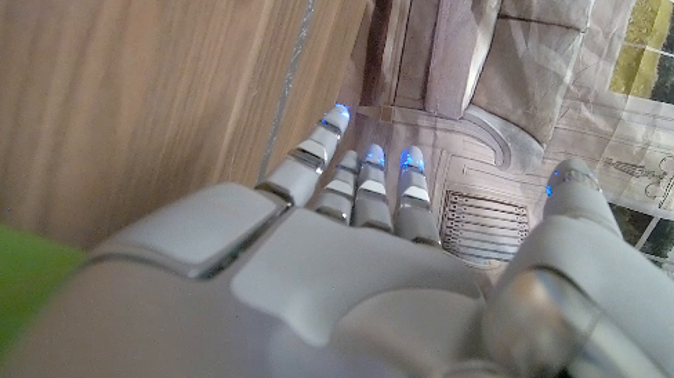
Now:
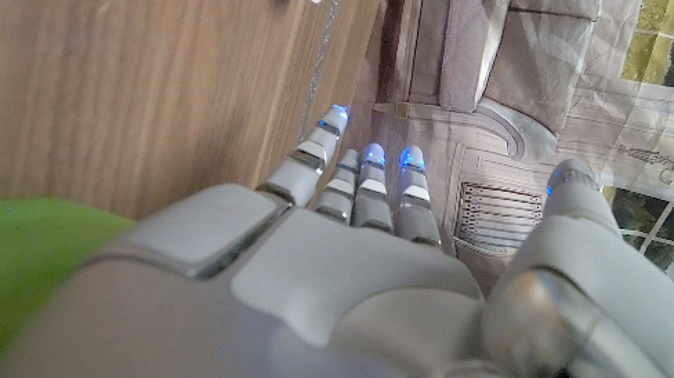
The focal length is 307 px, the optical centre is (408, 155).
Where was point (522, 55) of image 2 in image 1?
[511, 64]
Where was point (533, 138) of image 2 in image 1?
[520, 148]
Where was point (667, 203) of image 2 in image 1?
[652, 218]
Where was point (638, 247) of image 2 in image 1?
hidden
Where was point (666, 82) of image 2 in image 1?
[653, 96]
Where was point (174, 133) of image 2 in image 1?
[98, 120]
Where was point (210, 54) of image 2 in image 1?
[149, 30]
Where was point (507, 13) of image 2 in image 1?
[497, 20]
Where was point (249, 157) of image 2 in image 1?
[207, 155]
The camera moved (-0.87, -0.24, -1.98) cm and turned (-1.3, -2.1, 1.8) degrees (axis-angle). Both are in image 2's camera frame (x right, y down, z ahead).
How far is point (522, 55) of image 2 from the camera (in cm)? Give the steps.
In image 1: (511, 64)
Lens distortion: small, but non-square pixels can throw off triangulation
Depth by eye ≈ 57.5 cm
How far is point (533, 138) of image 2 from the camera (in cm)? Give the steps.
In image 1: (520, 148)
Lens distortion: small
With the camera's turn undone = (520, 148) rotated by (1.3, 2.1, -1.8) degrees = (533, 137)
Shift in y = 137 - 138 = -1 px, too small to triangulate
Depth by eye ≈ 59.9 cm
